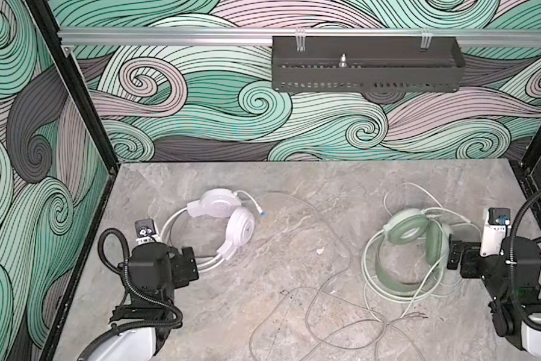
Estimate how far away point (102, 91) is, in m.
1.110
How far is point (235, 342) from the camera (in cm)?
92.0
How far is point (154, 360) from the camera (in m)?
0.885
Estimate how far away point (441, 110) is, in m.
1.167
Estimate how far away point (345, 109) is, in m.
1.139
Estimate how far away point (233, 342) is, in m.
0.919
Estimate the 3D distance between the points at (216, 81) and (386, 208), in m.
0.546
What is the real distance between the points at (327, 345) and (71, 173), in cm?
74.1
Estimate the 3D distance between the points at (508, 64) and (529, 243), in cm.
54.7
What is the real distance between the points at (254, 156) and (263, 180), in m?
0.087
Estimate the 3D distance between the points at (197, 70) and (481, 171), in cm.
81.9
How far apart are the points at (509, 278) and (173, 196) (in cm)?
83.6
